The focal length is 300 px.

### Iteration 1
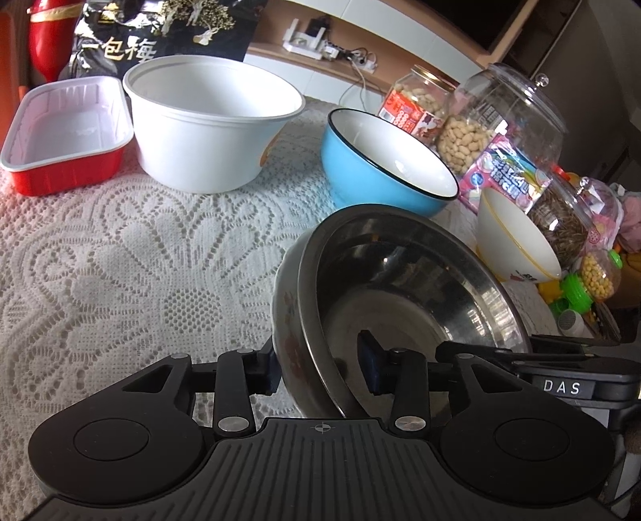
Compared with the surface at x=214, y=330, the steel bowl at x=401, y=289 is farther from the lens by 4.8 cm.
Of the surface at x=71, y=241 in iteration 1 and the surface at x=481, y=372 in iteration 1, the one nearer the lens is the surface at x=481, y=372 in iteration 1.
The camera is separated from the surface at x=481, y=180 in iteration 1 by 41.3 cm.

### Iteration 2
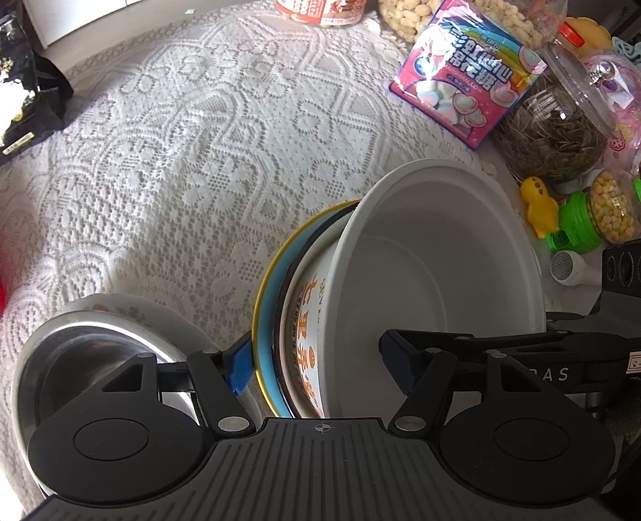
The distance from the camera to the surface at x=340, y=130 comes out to 25.7 cm.
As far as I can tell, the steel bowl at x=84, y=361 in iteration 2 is 14.9 cm from the camera.

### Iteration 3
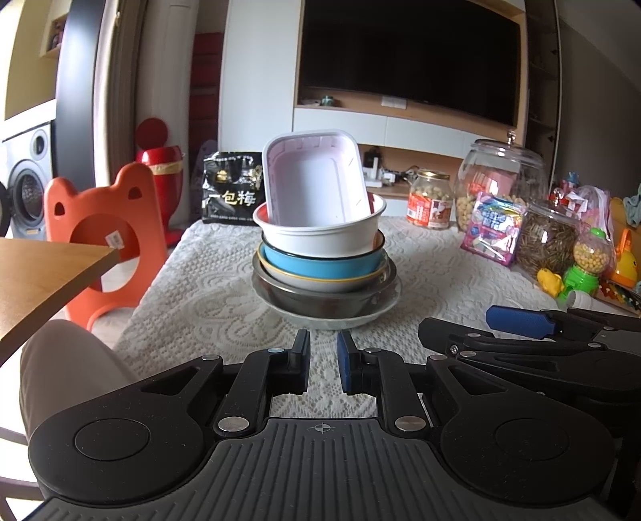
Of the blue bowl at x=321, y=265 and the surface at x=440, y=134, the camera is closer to the blue bowl at x=321, y=265.
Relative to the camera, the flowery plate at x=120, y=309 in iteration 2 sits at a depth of 14.7 cm.
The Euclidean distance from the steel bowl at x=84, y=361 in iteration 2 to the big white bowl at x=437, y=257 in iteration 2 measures 23.6 cm.
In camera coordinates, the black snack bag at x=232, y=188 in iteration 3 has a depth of 61.8 cm.
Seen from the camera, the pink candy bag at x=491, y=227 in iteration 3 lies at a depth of 56.6 cm.
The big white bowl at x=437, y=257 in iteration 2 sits 15.7 cm from the camera.
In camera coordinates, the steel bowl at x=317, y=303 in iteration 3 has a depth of 30.3 cm.
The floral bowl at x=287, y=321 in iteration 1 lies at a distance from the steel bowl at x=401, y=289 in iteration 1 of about 11.6 cm.
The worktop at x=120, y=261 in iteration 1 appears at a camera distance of 15.4 cm.
